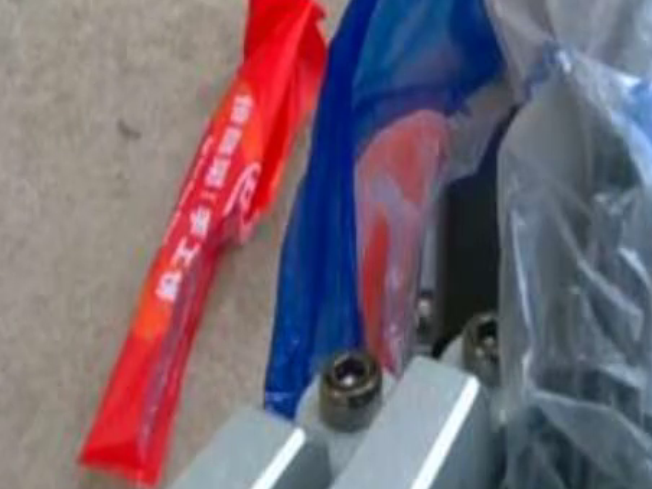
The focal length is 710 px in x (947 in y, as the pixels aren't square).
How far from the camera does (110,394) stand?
39.7 centimetres

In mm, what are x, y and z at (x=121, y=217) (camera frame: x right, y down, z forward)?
(-111, -13, 425)

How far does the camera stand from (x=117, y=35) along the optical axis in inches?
17.30

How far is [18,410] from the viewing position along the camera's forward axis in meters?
0.399

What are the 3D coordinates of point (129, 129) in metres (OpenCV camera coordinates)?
(-0.110, -0.051, 0.433)

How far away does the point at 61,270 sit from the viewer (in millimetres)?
413

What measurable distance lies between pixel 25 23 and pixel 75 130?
0.175 ft

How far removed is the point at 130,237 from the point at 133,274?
0.63 inches

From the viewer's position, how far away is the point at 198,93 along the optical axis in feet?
1.466

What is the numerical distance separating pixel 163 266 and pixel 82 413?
2.70 inches

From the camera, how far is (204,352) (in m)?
0.430

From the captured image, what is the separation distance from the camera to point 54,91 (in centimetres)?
42.6

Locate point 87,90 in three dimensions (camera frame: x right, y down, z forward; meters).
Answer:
(-0.132, -0.067, 0.431)

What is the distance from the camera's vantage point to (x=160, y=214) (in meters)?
0.431

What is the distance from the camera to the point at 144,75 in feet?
1.443
